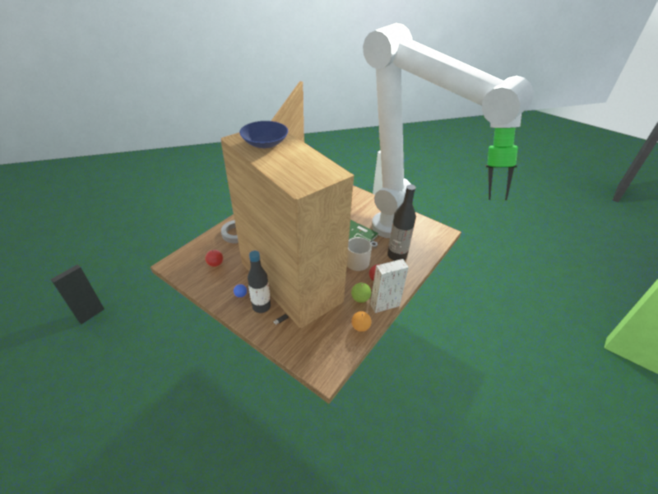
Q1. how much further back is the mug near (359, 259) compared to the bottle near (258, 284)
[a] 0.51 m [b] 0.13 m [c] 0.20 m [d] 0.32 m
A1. c

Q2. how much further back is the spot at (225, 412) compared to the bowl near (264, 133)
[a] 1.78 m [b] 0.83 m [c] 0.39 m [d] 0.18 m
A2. b

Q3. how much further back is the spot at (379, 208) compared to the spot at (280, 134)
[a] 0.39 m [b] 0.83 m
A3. a

